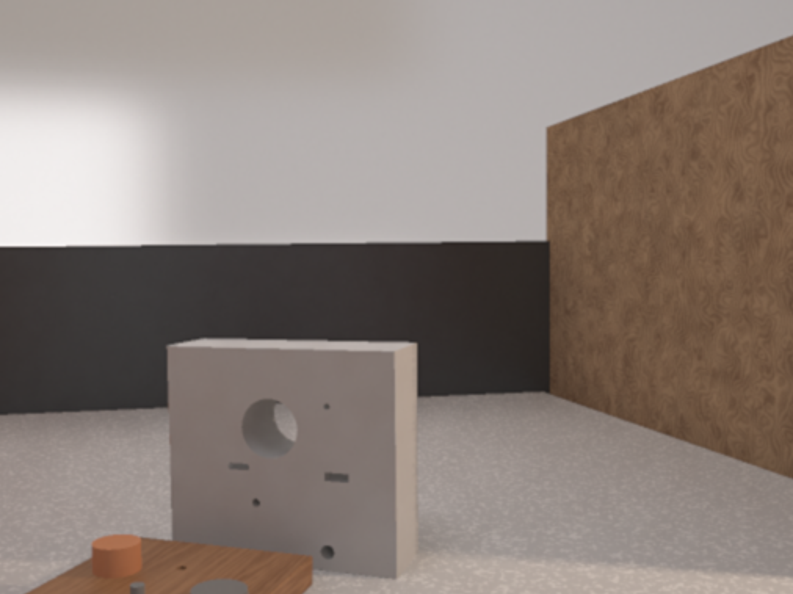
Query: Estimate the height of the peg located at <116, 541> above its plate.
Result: 1.8 cm
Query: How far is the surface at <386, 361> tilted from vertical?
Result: 0 degrees
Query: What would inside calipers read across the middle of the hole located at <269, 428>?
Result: 4.3 cm
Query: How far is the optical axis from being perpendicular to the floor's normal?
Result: 2 degrees
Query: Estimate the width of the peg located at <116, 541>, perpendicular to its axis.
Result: 3.1 cm
